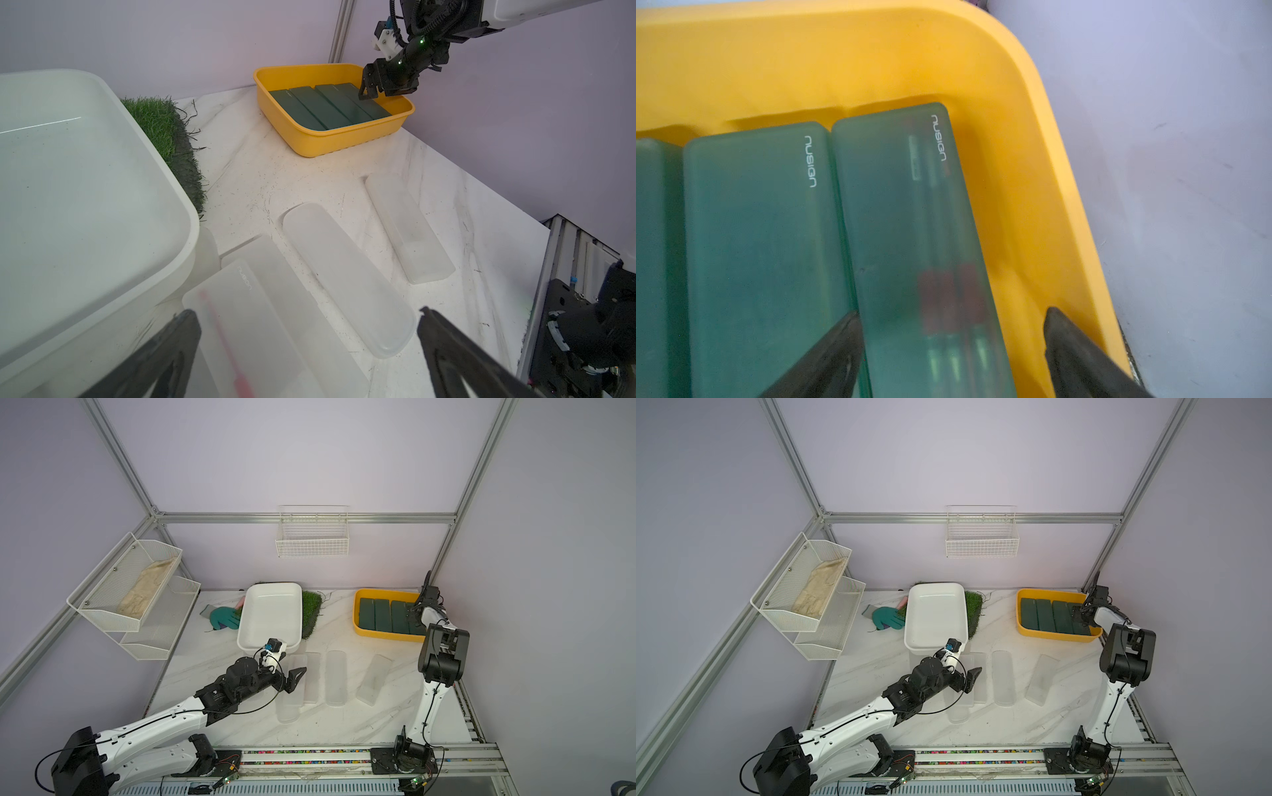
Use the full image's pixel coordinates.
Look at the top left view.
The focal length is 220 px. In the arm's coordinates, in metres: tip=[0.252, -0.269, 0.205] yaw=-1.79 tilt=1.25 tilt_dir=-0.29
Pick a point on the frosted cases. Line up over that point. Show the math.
Frosted cases: at (261, 327)
Spot straight below the gripper: (280, 378)
Gap right in the picture ≈ -0.022 m
Gap up in the picture ≈ 0.036 m
Picture right, in the arm's axes = (cos(yaw), sin(yaw)) = (cos(-1.79), sin(-1.79)) = (-0.217, -0.976)
Picture up, in the arm's axes = (-sin(yaw), cos(yaw)) = (0.976, -0.217)
Move = gap right × picture right + gap up × picture up = -0.022 × (-0.217, -0.976) + 0.036 × (0.976, -0.217) = (0.040, 0.014) m
Goal = tip + move = (0.252, -0.269) + (0.040, 0.014) = (0.292, -0.255) m
Length of the move = √(0.040² + 0.014²) = 0.042 m
Lined up before moving (within 0.02 m)? 0.042 ≥ 0.02, so no
